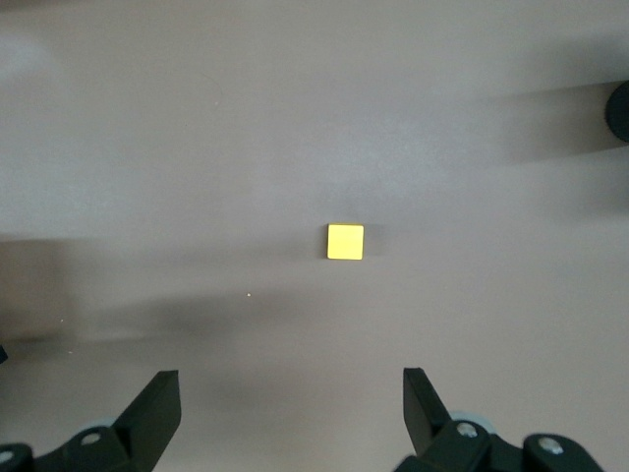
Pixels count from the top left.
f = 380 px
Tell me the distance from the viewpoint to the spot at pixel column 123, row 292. 61.1 centimetres
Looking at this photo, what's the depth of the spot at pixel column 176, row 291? 60.8 centimetres
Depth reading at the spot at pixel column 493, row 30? 55.0 centimetres
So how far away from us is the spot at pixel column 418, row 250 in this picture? 58.8 centimetres
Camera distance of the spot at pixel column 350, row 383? 61.5 centimetres
